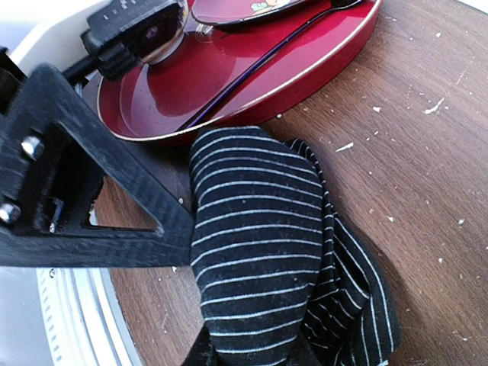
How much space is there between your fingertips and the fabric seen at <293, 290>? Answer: 0.031 m
